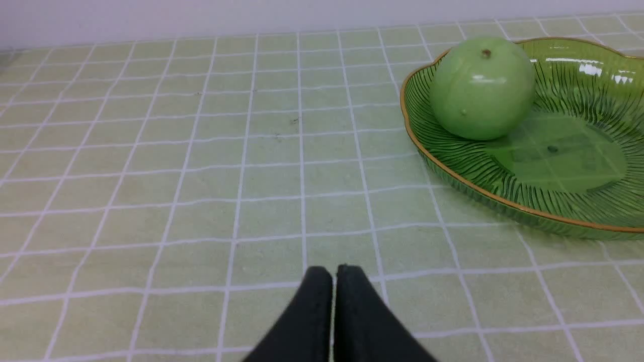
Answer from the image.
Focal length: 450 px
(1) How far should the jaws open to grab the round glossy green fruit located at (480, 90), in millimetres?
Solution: 76 mm
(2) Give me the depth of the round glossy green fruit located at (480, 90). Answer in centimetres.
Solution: 33.9 cm
